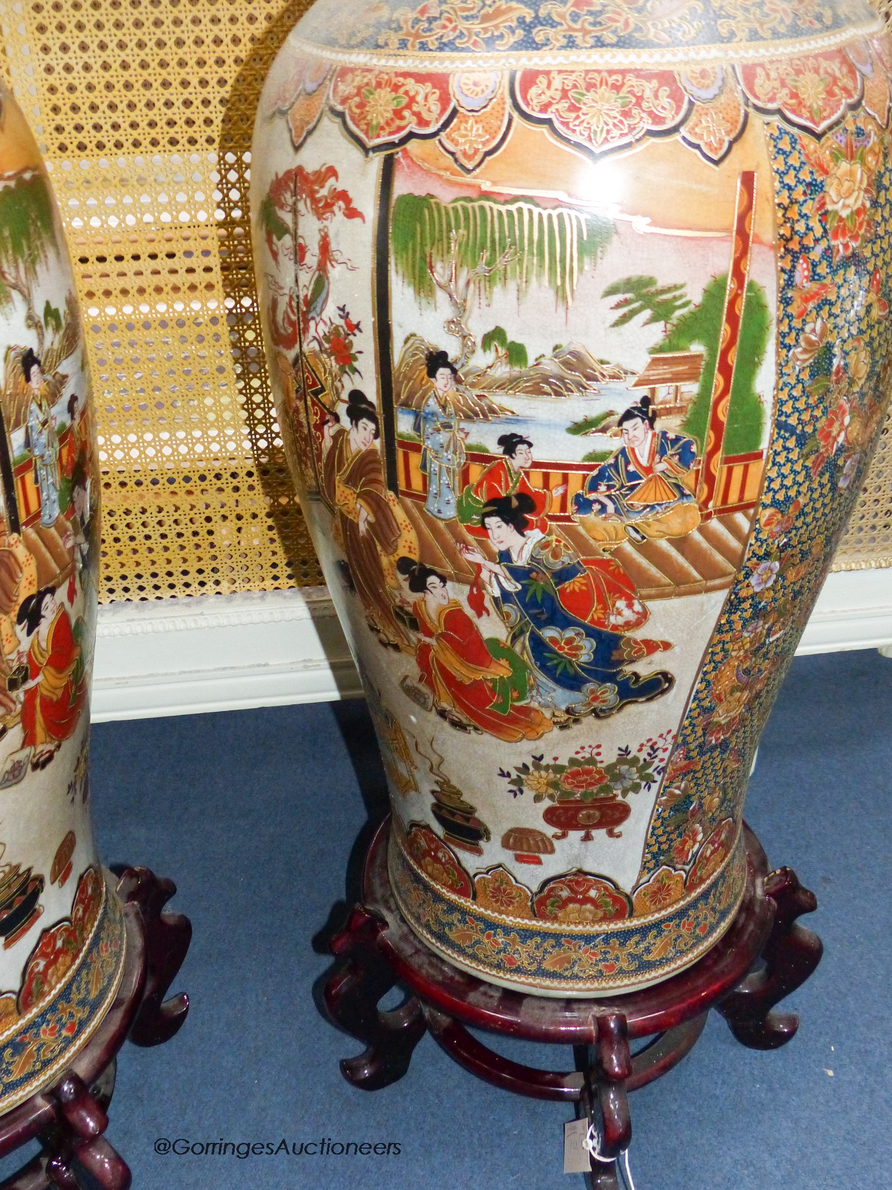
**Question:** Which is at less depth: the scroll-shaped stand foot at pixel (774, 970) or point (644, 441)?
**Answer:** point (644, 441)

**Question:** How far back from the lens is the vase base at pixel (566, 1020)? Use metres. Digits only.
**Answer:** 1.23

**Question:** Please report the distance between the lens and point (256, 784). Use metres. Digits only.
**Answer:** 1.68

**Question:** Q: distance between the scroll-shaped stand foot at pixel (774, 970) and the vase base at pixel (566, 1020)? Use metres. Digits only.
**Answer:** 0.19

